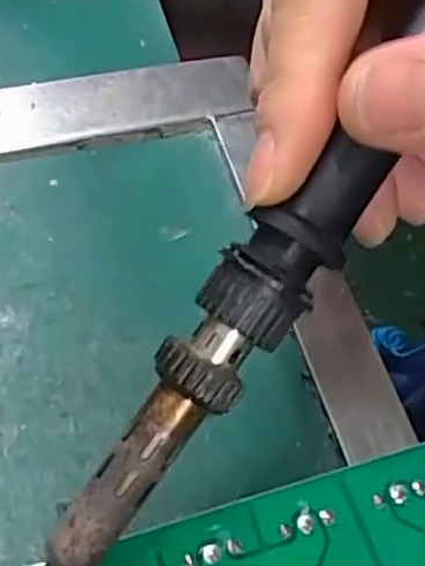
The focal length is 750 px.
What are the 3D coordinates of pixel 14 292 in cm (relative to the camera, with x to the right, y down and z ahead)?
(-7.0, 0.3, 25.6)

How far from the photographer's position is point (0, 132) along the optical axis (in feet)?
0.915

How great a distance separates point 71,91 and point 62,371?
11.6 centimetres

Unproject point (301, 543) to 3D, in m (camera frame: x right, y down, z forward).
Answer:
(0.019, 0.058, 0.173)

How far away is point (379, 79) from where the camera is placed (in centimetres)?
13.2

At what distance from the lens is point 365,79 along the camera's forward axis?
0.131 metres

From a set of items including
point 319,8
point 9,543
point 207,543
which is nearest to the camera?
point 319,8

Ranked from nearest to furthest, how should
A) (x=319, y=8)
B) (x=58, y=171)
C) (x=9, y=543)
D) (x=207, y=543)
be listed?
(x=319, y=8) < (x=207, y=543) < (x=9, y=543) < (x=58, y=171)

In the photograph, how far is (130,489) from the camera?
0.500ft

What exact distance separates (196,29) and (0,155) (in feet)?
4.288

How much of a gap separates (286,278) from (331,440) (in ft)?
0.363

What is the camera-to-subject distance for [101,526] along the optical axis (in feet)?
0.501

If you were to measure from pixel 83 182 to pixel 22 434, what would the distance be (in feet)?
0.326

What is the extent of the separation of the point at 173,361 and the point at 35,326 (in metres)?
0.113

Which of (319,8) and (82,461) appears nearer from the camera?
(319,8)

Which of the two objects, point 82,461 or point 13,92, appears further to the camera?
point 13,92

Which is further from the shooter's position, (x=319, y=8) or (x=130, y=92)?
(x=130, y=92)

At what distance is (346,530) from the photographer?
17.6cm

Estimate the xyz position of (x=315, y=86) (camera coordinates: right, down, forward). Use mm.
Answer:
(19, -37, 141)

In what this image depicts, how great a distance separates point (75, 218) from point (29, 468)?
0.307ft

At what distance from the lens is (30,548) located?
0.715ft

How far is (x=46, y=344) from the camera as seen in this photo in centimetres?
24.8

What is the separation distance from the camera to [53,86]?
11.38 inches
